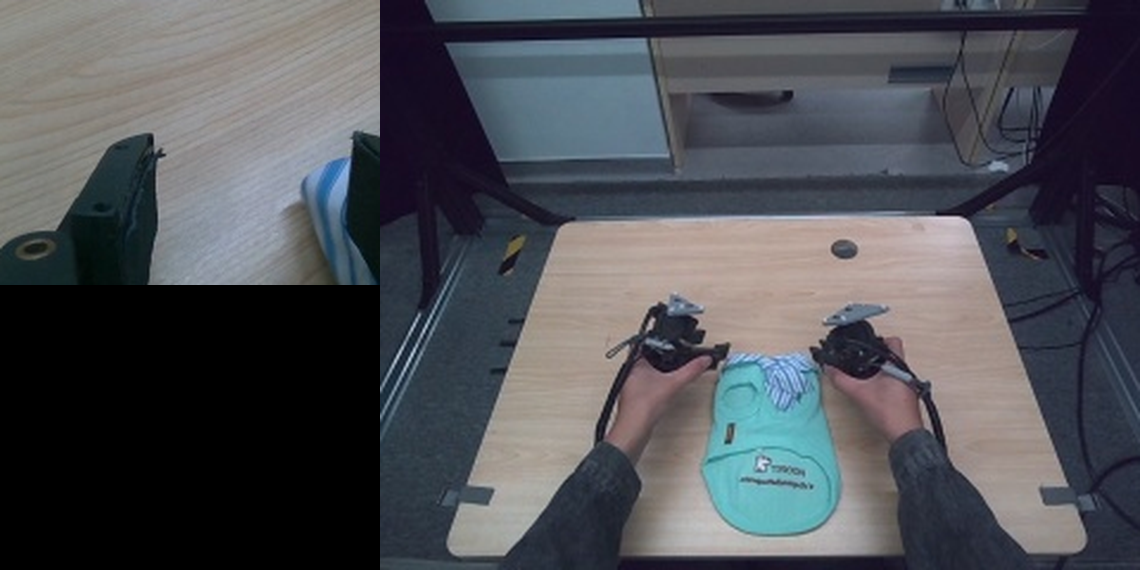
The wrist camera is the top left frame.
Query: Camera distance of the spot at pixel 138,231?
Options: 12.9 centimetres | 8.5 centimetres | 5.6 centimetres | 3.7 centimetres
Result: 8.5 centimetres
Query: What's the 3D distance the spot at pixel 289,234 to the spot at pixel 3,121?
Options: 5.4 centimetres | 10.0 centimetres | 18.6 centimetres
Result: 10.0 centimetres
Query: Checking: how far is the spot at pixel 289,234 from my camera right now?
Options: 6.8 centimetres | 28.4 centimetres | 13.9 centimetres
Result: 13.9 centimetres
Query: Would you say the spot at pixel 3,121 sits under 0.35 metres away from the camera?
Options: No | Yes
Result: Yes
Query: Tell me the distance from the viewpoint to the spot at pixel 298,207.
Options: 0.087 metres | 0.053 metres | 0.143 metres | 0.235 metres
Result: 0.143 metres
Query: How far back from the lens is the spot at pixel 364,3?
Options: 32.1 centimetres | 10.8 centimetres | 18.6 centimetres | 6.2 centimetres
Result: 18.6 centimetres
